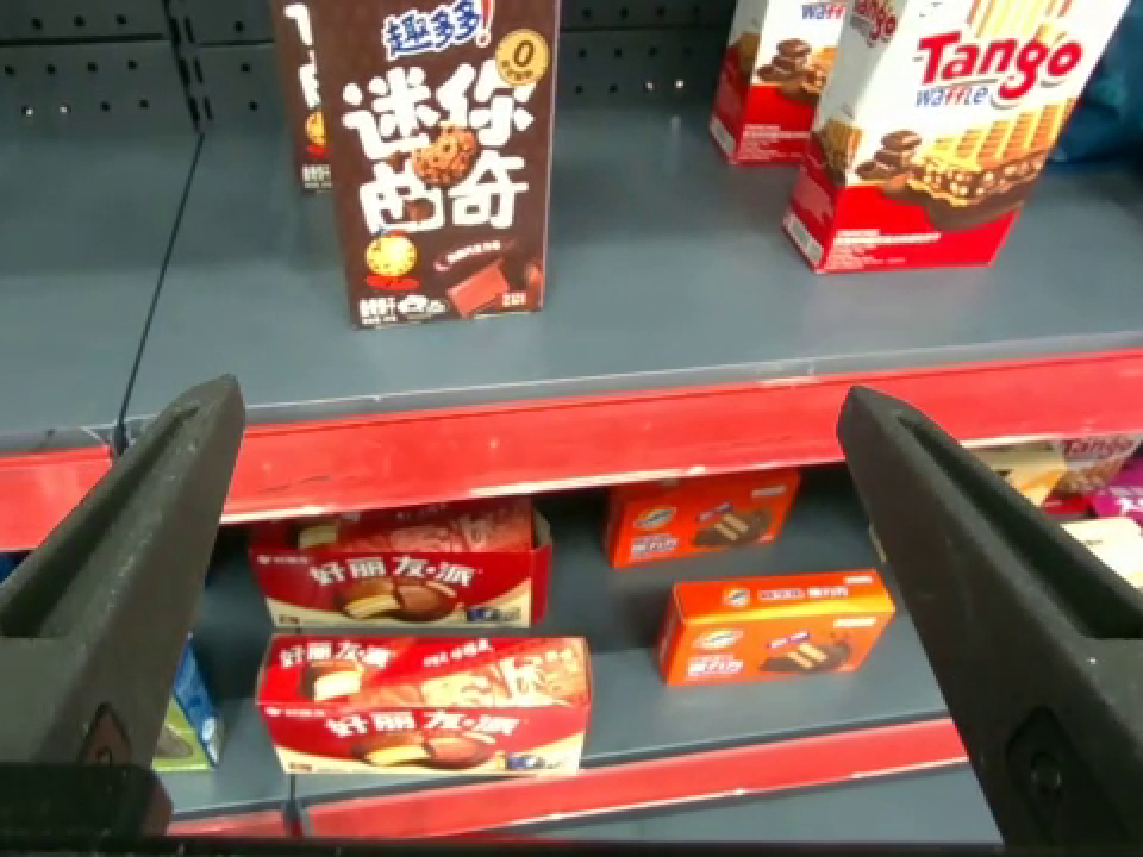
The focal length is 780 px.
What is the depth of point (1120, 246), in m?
0.447
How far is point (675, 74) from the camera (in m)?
0.536
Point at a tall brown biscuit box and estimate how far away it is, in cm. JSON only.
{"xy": [434, 67], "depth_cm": 28.6}
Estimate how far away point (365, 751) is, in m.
0.592
